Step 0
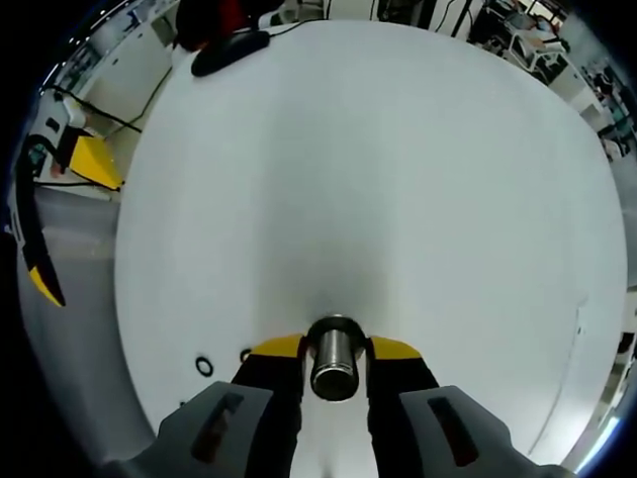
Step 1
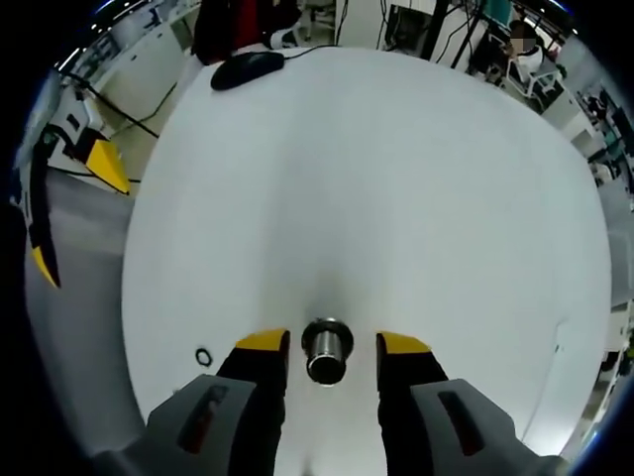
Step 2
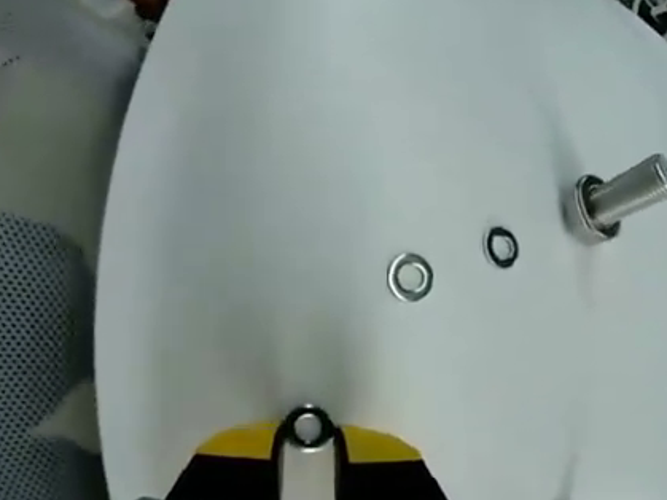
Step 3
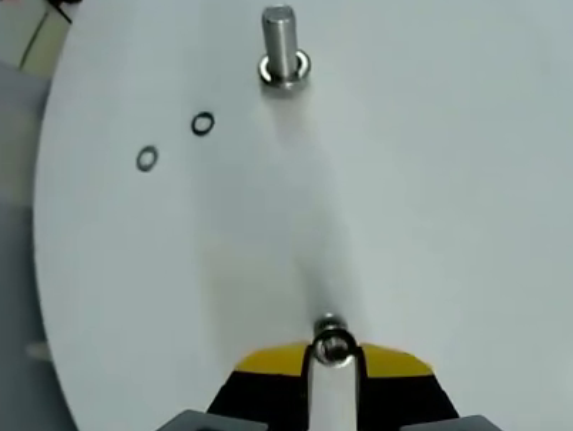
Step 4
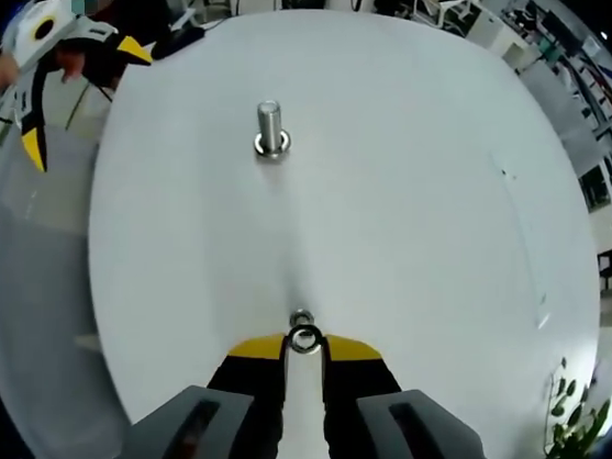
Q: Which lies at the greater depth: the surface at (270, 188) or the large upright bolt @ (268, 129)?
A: The surface at (270, 188)
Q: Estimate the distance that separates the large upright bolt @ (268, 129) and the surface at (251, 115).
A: 8.3 cm
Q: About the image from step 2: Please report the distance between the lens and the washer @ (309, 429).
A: 11.7 cm
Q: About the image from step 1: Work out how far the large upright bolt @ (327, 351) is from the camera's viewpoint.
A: 9.1 cm
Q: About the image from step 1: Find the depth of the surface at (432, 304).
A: 15.3 cm
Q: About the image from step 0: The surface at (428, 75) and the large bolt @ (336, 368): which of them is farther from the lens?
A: The surface at (428, 75)
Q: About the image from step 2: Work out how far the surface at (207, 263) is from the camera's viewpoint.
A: 13.1 cm
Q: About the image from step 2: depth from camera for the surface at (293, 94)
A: 15.4 cm
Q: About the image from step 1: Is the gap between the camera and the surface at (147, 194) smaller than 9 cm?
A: No
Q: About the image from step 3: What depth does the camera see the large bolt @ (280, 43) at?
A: 15.7 cm
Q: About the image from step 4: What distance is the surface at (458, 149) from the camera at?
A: 26.1 cm
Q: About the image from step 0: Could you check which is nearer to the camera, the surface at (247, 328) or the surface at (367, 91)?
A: The surface at (247, 328)
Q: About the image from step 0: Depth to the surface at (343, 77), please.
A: 16.9 cm
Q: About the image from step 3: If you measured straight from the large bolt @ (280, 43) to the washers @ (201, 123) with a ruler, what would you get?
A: 8.0 cm
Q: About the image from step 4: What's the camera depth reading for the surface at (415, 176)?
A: 24.0 cm
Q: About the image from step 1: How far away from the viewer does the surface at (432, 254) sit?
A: 16.2 cm
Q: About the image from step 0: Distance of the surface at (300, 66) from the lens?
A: 17.7 cm
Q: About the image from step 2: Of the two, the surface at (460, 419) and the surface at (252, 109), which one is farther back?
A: The surface at (252, 109)
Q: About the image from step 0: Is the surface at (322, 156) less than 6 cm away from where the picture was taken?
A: No
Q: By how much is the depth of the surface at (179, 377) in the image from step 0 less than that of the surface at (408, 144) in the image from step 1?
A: 5.2 cm
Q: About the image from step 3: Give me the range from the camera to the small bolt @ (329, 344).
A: 12.1 cm
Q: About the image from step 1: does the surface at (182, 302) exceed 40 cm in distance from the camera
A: No
